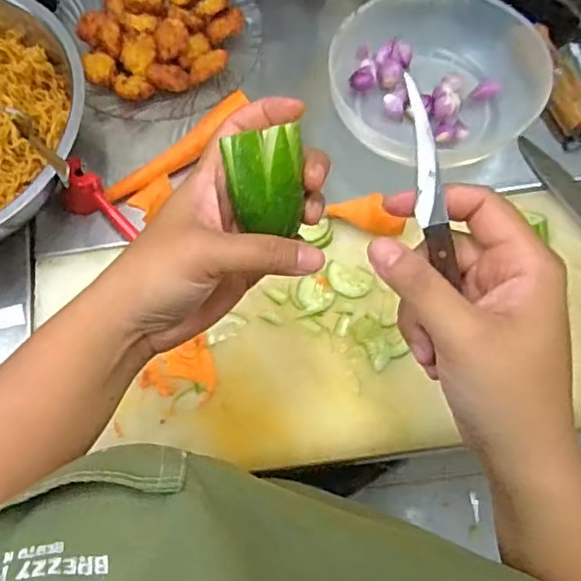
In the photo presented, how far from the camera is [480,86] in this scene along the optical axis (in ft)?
1.85

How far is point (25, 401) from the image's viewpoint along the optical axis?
0.871ft

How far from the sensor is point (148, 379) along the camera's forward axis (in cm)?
44.5

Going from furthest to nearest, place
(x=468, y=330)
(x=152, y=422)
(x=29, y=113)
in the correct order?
(x=29, y=113)
(x=152, y=422)
(x=468, y=330)

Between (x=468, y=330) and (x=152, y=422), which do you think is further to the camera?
(x=152, y=422)

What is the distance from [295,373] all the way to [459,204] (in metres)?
0.22

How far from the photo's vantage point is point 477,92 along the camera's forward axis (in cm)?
56.8

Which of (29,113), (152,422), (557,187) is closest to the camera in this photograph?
(152,422)

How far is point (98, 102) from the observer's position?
0.55 meters

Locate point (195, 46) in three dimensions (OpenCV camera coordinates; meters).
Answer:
(-0.091, -0.226, 0.552)

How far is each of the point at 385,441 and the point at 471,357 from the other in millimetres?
210

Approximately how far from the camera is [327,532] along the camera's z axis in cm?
24.7

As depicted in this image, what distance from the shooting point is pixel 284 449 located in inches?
17.29

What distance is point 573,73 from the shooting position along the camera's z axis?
0.58 metres

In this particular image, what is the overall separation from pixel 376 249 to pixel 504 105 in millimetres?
353

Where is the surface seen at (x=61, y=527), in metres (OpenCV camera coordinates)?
(-0.083, 0.086, 0.201)

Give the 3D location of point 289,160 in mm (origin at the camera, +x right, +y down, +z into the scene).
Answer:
(-2, -58, 272)

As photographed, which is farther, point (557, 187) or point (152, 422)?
point (557, 187)

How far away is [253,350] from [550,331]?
0.25 meters

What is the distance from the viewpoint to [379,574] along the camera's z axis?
232 mm

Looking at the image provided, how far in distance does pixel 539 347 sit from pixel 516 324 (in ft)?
0.04

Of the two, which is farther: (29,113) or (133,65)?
(133,65)

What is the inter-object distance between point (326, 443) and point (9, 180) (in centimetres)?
33.2
